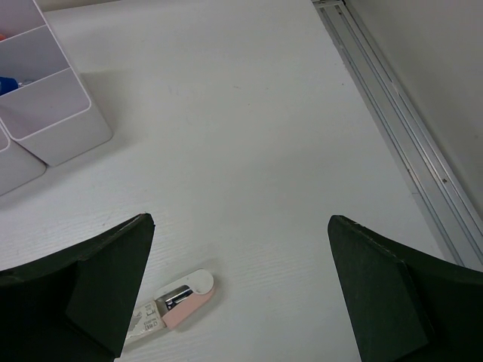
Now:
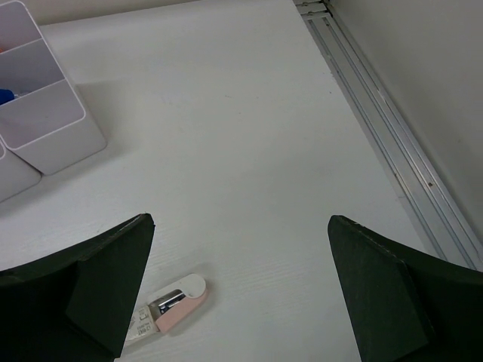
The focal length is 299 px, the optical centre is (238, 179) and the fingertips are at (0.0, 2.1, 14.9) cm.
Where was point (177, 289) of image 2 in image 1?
[185, 285]
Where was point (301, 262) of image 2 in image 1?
[308, 259]
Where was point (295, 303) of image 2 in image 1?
[302, 301]
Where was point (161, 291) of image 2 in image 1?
[169, 286]
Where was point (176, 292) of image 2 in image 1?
[183, 288]
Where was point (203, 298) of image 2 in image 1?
[210, 294]
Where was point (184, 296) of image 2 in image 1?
[191, 291]
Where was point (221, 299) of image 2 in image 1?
[228, 296]
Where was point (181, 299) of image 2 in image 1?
[188, 295]
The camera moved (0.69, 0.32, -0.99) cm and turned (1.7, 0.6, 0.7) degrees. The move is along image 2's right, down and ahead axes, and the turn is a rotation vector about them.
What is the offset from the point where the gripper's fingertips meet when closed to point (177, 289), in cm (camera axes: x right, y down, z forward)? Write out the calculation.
Match in image 1: (185, 285)
Lens distortion: small
Corrected for the turn = (185, 285) rotated by (-1.7, -0.6, -0.7) degrees = (183, 296)
Parallax in y = 296 - 289 = 7 px, too small to triangulate
Estimated depth ≈ 31.7 cm
Right of the camera = (x - centre x) · depth / focal length = (177 - 238) · 31.7 / 299 = -6.5 cm
Down from the camera = (y - centre y) · depth / focal length = (289 - 179) · 31.7 / 299 = 11.7 cm
Offset = (right, down, depth) - fingertips = (-6.5, 11.7, 31.7) - (0.0, 2.1, 14.9) = (-6.5, 9.6, 16.8) cm
Between the fingers? no
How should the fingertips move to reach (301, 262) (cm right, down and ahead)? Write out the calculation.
Match in image 1: (308, 259)
Lens distortion: small
Corrected for the turn = (308, 259) rotated by (-1.7, -0.6, -0.7) degrees = (306, 268)
Parallax in y = 268 - 262 = 6 px, too small to triangulate
Estimated depth ≈ 35.5 cm
Right of the camera = (x - centre x) · depth / focal length = (301 - 238) · 35.5 / 299 = 7.5 cm
Down from the camera = (y - centre y) · depth / focal length = (262 - 179) · 35.5 / 299 = 9.9 cm
Offset = (right, down, depth) - fingertips = (7.5, 9.9, 35.5) - (0.0, 2.1, 14.9) = (7.5, 7.8, 20.6) cm
Between the fingers? no
